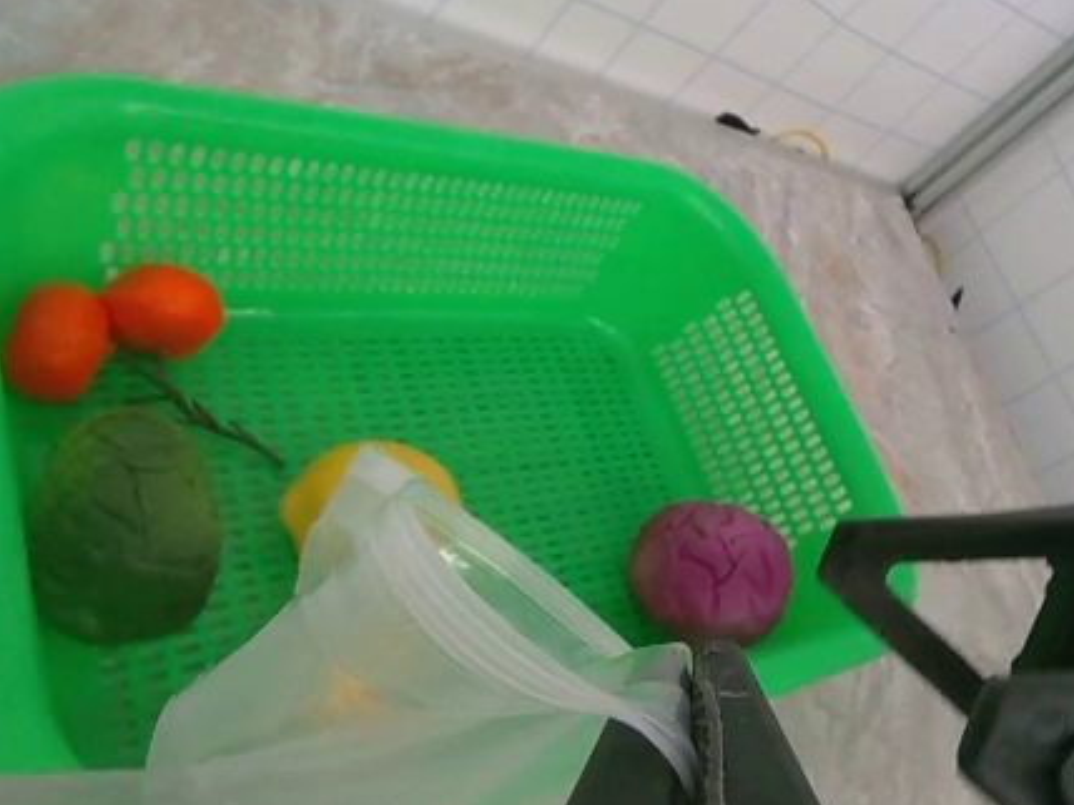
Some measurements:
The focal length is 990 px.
### When the orange-red tomato @ (58, 347) is pulled away from the yellow lemon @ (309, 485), which side of the orange-red tomato @ (58, 347) goes first, left or right?
left

### To slide the orange-red tomato @ (58, 347) toward the yellow lemon, which way do I push it, right or left, from the camera's view?
right

